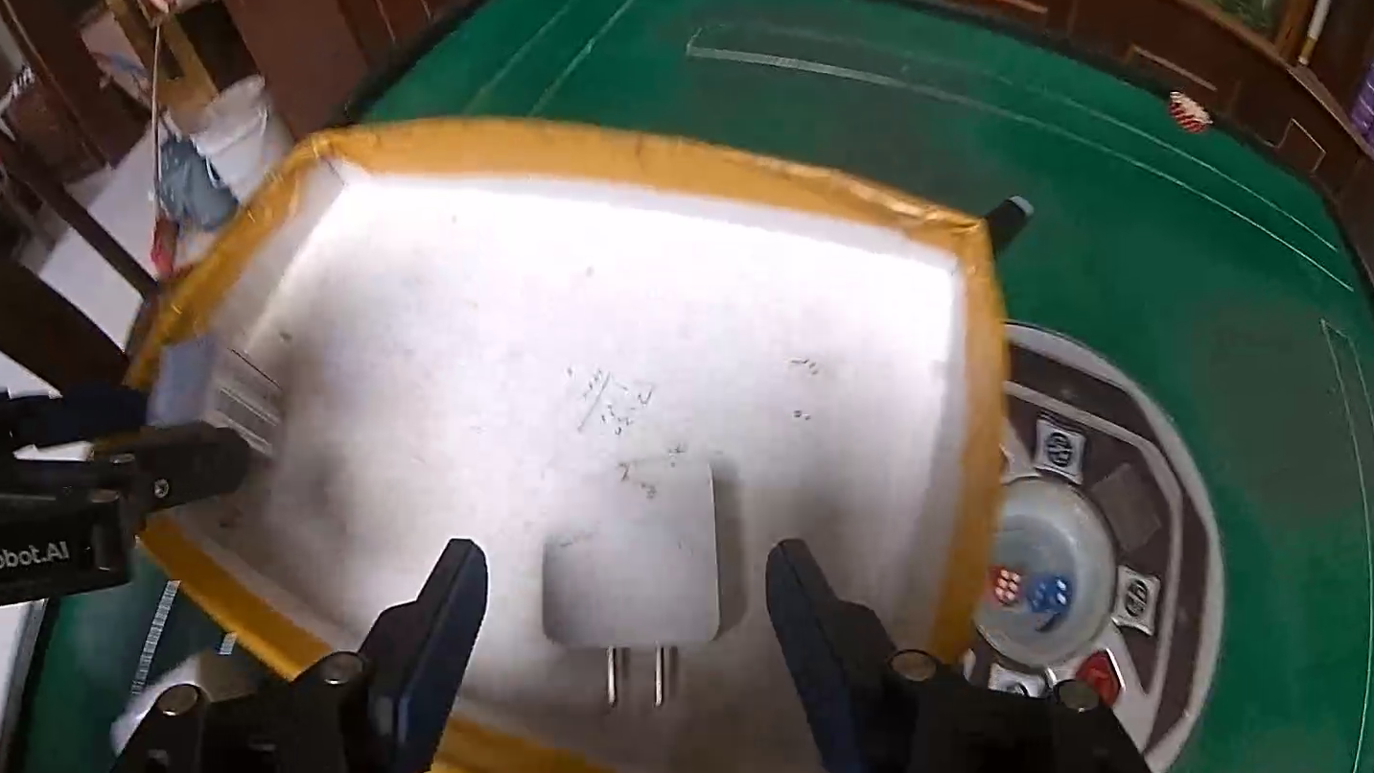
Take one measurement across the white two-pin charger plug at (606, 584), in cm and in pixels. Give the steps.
Actual span: about 4.2 cm
Endpoints: (543, 588), (717, 579)
Span in the image = sqrt((717 - 543)^2 + (588 - 579)^2) = 174 px
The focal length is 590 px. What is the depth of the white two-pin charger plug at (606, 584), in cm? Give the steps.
Distance = focal length * actual span / span in the image = 590 * 4.2 / 174 = 14.2 cm
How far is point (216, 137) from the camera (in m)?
1.298
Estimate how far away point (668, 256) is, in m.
0.204
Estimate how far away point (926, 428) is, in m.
0.158
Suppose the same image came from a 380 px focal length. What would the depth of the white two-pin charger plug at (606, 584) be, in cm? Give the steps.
Distance = focal length * actual span / span in the image = 380 * 4.2 / 174 = 9.2 cm
